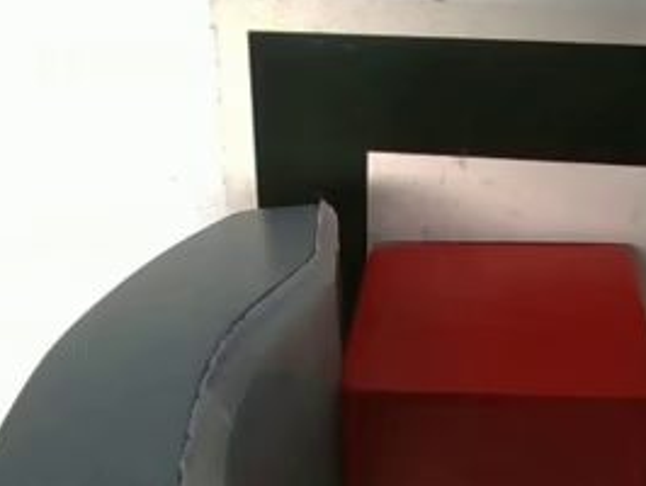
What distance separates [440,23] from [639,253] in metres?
0.048

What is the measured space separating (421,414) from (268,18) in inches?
2.50

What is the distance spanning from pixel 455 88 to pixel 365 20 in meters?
0.017

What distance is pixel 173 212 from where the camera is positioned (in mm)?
161

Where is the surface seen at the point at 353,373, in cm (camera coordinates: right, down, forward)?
(0.4, 1.7, 12.1)

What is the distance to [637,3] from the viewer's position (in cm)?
13.2

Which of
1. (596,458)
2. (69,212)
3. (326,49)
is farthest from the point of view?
(69,212)

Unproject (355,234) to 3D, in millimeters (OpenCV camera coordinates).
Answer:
(5, -1, 157)

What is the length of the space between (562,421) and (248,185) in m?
0.067

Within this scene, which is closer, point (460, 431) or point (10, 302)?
point (460, 431)

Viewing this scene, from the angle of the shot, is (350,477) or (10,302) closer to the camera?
(350,477)

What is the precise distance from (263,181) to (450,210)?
0.100 ft

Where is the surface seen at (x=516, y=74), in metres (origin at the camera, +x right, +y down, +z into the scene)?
(0.028, -0.024, 0.140)

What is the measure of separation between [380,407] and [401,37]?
55mm

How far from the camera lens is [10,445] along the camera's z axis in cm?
8.5

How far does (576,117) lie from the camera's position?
0.463 feet

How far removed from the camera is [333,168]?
0.152 metres

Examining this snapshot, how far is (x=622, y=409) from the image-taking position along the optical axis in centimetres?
11.1

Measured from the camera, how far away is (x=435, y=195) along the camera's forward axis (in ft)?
0.495

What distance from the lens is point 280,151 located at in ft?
0.499

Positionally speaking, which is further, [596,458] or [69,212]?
[69,212]

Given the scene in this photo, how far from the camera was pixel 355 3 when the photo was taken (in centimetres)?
13.9

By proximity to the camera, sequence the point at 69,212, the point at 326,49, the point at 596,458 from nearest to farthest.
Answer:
1. the point at 596,458
2. the point at 326,49
3. the point at 69,212
